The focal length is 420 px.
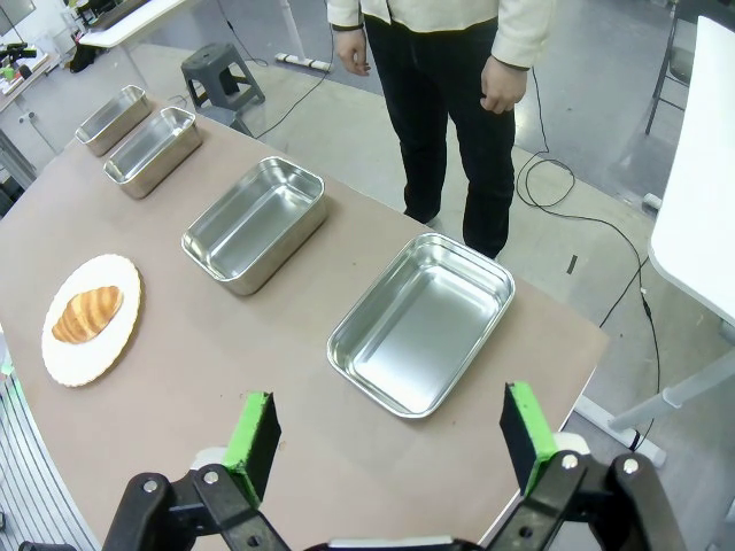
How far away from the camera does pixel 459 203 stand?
164.9 centimetres

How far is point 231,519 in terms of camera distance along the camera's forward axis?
3.04 inches

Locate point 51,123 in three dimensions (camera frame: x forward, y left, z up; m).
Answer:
(2.953, 3.071, 1.557)

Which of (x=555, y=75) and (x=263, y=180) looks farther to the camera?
(x=555, y=75)

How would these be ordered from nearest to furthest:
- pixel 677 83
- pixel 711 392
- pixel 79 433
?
pixel 79 433, pixel 711 392, pixel 677 83

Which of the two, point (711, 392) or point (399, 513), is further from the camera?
point (711, 392)

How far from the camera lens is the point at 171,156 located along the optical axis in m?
0.651

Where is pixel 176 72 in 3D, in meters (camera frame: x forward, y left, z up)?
(2.738, 1.516, 1.669)

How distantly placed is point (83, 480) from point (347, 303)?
0.435 metres

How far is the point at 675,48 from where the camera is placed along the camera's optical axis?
1413 mm

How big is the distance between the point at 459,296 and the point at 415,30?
57.8 cm

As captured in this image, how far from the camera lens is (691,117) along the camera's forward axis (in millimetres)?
561

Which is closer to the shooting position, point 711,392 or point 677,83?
point 711,392

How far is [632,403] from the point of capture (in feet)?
3.751

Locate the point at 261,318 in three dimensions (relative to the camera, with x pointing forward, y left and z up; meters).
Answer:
(0.495, 0.131, -0.042)

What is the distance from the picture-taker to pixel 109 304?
0.518 metres

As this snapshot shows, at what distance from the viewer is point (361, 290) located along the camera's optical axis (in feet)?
1.613

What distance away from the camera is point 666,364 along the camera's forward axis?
117.2 cm

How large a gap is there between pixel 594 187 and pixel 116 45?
217.3 centimetres

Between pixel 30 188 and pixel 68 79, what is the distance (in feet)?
14.285

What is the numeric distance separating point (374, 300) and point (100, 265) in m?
0.467

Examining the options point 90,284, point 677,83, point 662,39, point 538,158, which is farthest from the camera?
point 662,39

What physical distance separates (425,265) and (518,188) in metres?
1.351
